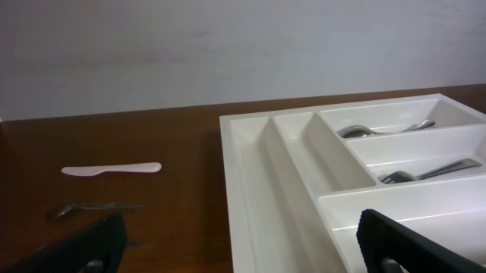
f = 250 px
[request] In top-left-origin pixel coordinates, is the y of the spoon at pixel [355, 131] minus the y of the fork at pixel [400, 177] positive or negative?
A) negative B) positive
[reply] A
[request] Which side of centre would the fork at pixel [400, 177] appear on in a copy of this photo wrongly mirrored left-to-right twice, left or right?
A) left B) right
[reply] B
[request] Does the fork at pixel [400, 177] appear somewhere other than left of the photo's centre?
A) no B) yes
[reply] B
